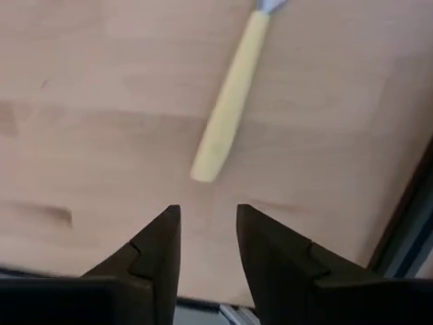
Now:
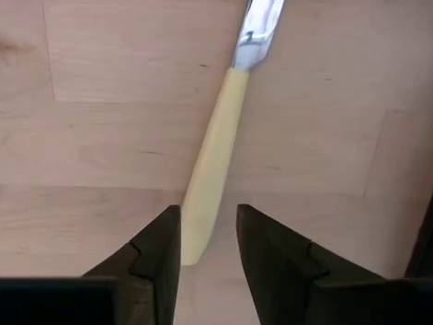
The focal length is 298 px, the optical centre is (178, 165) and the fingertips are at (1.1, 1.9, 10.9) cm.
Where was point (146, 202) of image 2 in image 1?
[175, 127]
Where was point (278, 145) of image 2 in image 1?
[293, 81]
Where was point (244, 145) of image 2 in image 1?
[263, 79]
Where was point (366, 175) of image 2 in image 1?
[374, 113]
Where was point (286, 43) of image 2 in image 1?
out of view
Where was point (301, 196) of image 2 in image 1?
[309, 130]
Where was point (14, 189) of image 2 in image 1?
[70, 110]
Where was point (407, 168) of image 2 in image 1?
[415, 108]
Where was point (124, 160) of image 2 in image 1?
[159, 90]
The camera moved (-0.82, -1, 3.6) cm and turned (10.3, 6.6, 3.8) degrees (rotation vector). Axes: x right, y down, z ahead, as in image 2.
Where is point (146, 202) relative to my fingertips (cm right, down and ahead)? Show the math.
Same point in image 1: (175, 127)
Lens distortion: small
Without the rotation = (175, 127) rotated by (-10.3, -6.6, -3.8) degrees = (140, 182)
Parallax in y = 182 - 202 = -20 px
Pixels from centre = 182 - 165 = 17 px
Depth = (focal length * move down - pixels from centre * move ahead) / parallax = (298 * (-1) - 17 * 3.6) / (-20) = (-298 - 61.2) / (-20) = -359.2 / (-20) = 18.0 cm
Right of the camera = (x - centre x) * depth / focal length = (146 - 178) * 18.0 / 298 = -1.9 cm
Down from the camera = (y - centre y) * depth / focal length = (202 - 165) * 18.0 / 298 = 2.2 cm
Offset = (right, down, depth) - fingertips = (-1.9, 2.2, 18.0) - (1.1, 1.9, 10.9) = (-3.0, 0.3, 7.1) cm
Would the fingertips close on that exact spot? no
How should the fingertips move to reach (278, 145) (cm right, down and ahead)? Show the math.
Same point in image 1: (293, 81)
Lens distortion: small
Without the rotation = (293, 81) rotated by (-10.3, -6.6, -3.8) degrees = (248, 133)
Parallax in x = 248 - 278 = -30 px
Pixels from centre = 248 - 178 = 70 px
Depth = (focal length * move right - pixels from centre * move ahead) / parallax = (298 * (-0.82) - 70 * 3.6) / (-30) = (-244.36 - 252) / (-30) = -496.36 / (-30) = 16.5 cm
Right of the camera = (x - centre x) * depth / focal length = (278 - 178) * 16.5 / 298 = 5.5 cm
Down from the camera = (y - centre y) * depth / focal length = (145 - 165) * 16.5 / 298 = -1.1 cm
Offset = (right, down, depth) - fingertips = (5.5, -1.1, 16.5) - (1.1, 1.9, 10.9) = (4.4, -3.0, 5.6) cm
Would the fingertips close on that exact spot? no
